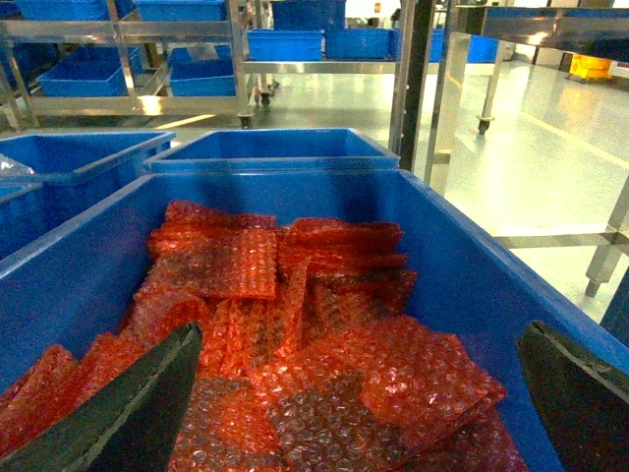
Taking the point at (169, 421) as the closer one, how much farther is the point at (391, 207) (centimetres)? Roughly is fine. Just the number.
Answer: 46
Tell me the distance between the camera and the point at (61, 178). Give it in centimetres. Roughly is fine. Just the number.
Answer: 51
Of the point at (131, 330) and the point at (180, 268), is the latter farther from the camera?
Answer: Yes.
